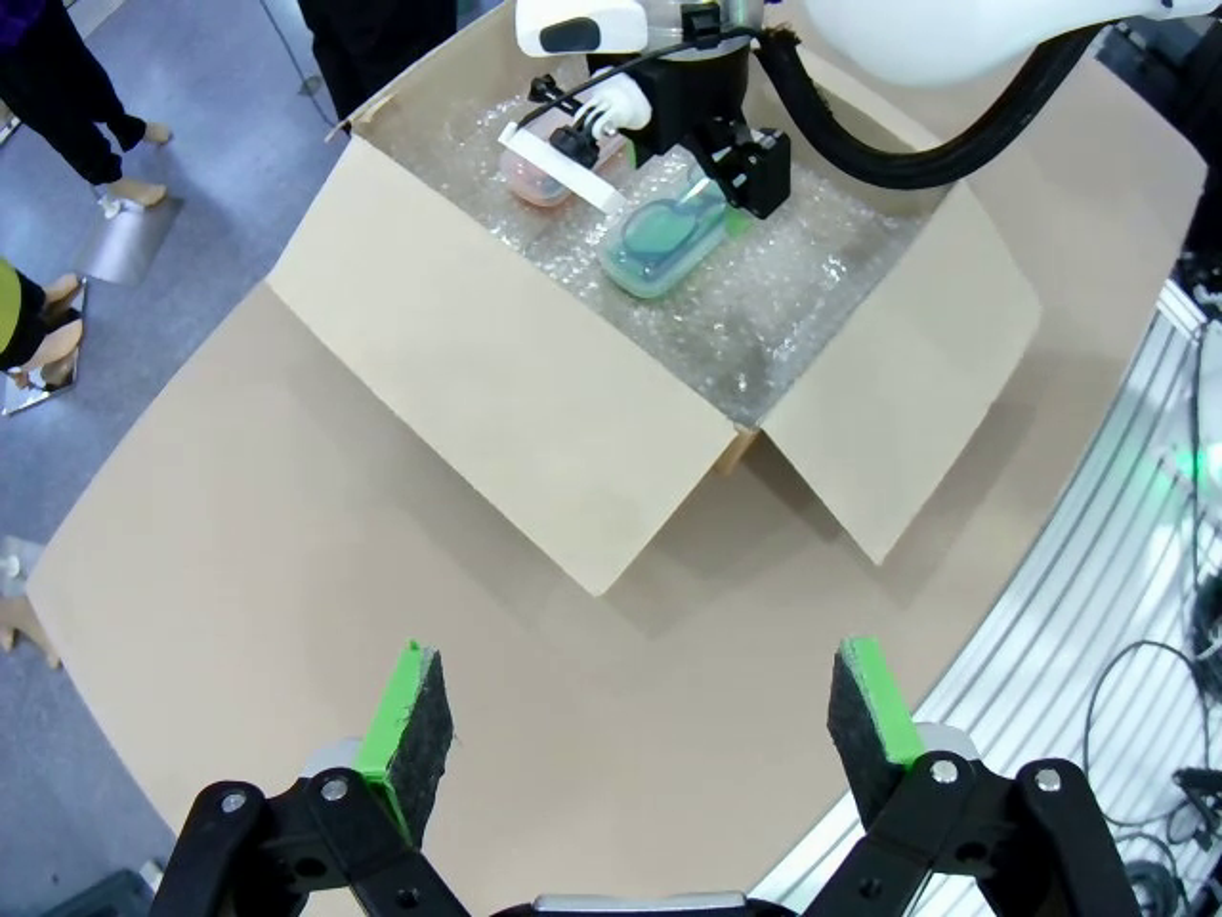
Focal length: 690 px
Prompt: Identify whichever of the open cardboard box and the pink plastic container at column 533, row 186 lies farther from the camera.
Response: pink plastic container

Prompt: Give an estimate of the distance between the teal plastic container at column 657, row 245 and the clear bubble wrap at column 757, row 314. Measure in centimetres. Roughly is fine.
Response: 9

